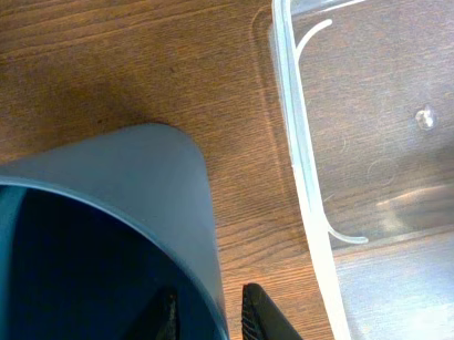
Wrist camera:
> To point the jaws dead-on at the container located at x=420, y=59, how much should they move horizontally and vertically in the gripper's frame?
Getting the TCP in line with the container located at x=420, y=59 takes 0.125 m to the right and 0.041 m up.
> How much does the wrist need to advance for the fingertips to be even with the container located at x=420, y=59?
For the fingertips to be even with the container located at x=420, y=59, the arm must advance 0.154 m.
